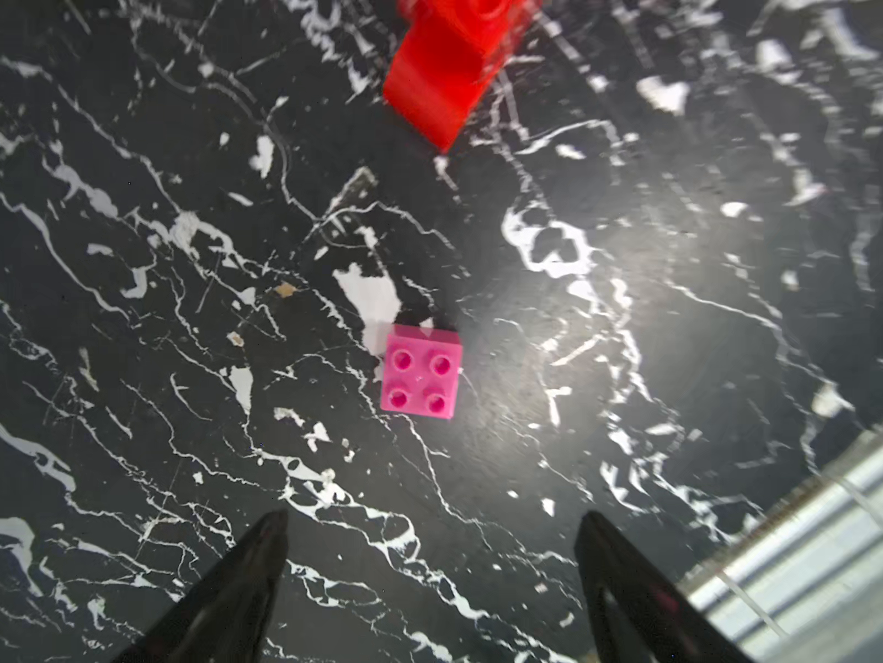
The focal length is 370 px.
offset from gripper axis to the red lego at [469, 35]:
right by 9 millimeters, then up by 107 millimeters
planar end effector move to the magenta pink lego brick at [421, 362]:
left by 5 millimeters, then up by 4 millimeters
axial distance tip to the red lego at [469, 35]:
53 millimeters
